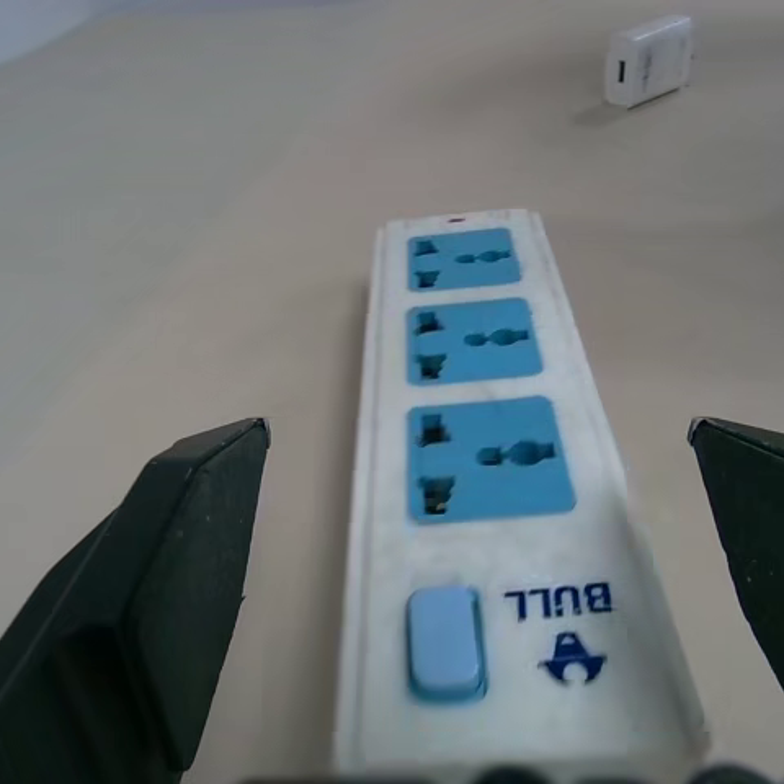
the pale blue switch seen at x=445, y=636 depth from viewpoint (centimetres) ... 10
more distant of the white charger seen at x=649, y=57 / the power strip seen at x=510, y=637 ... white charger
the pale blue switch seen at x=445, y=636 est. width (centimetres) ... 1
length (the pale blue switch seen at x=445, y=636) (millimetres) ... 18
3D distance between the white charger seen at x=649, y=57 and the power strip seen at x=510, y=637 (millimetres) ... 333
